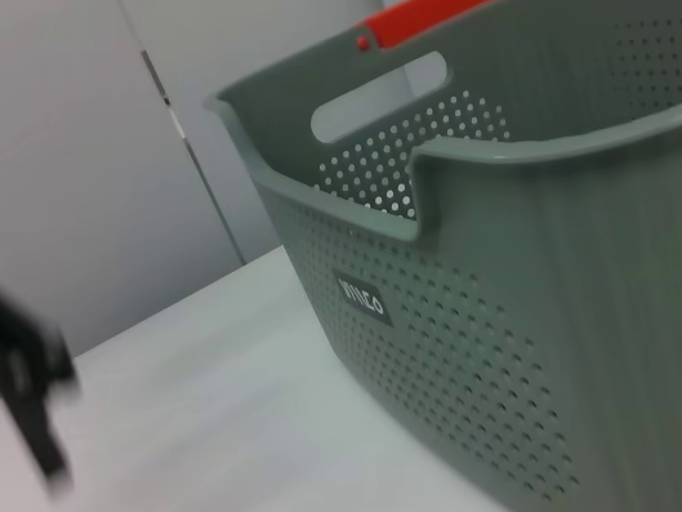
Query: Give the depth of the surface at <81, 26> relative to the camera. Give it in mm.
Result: 735
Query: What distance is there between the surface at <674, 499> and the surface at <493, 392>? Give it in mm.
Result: 74
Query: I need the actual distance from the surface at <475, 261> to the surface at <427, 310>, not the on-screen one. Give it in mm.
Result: 59
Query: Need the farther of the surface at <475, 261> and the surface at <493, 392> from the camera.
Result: surface at <493, 392>
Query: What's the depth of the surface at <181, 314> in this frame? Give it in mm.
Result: 716
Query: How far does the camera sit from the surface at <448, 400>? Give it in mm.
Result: 342
